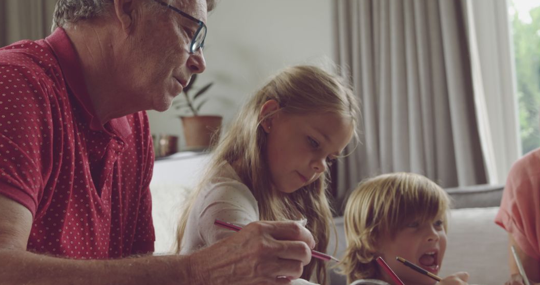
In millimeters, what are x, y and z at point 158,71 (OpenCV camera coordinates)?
(-237, -151, 1206)

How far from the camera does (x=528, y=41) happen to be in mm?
3036

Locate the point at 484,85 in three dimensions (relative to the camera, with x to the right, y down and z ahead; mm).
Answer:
(1170, -312, 3096)

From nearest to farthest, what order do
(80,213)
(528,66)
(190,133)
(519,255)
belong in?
(80,213) → (519,255) → (528,66) → (190,133)

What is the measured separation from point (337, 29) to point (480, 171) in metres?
1.22

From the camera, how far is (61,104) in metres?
1.07

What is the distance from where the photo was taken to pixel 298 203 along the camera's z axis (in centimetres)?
152

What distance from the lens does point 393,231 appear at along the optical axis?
167 cm

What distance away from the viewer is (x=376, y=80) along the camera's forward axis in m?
3.37

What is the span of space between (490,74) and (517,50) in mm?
189

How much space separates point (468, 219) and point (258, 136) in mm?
1184

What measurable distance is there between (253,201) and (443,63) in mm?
2166

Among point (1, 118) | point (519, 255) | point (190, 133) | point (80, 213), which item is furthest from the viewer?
point (190, 133)

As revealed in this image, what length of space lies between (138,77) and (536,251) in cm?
135

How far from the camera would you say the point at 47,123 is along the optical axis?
0.99 metres

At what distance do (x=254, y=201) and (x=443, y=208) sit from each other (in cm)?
76

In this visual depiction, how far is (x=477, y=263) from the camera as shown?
2099mm

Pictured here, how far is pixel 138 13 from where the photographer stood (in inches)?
47.2

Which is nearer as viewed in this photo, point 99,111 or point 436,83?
point 99,111

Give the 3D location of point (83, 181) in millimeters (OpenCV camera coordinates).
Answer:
(-380, 80, 1162)

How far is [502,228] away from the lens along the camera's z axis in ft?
7.05

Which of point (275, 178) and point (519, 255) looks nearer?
point (275, 178)

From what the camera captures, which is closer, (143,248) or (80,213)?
(80,213)
